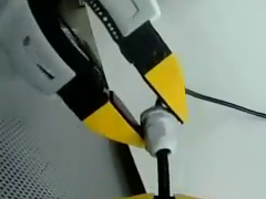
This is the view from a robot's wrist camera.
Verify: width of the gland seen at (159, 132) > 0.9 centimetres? yes
